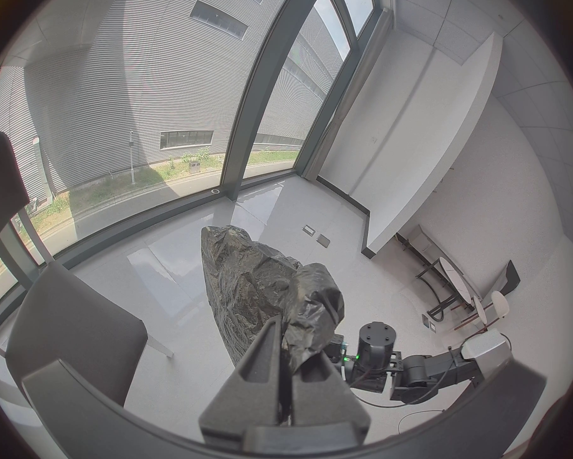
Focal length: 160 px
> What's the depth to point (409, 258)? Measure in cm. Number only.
216.4
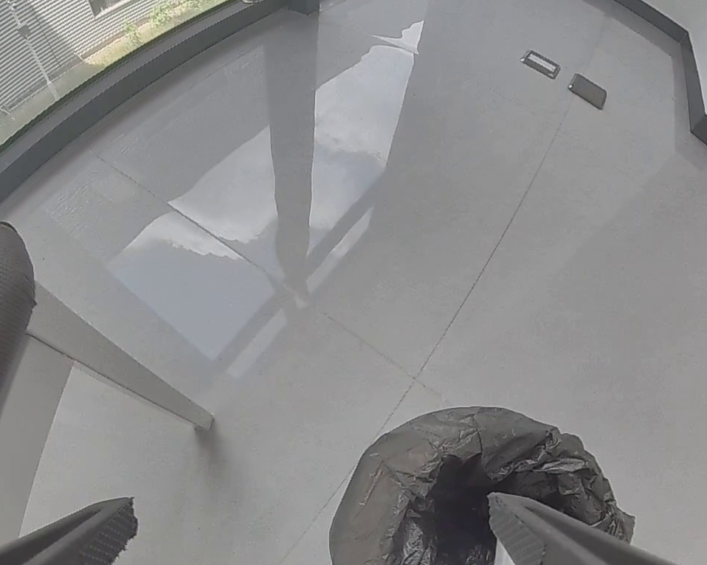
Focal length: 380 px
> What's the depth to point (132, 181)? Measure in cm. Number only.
68.0
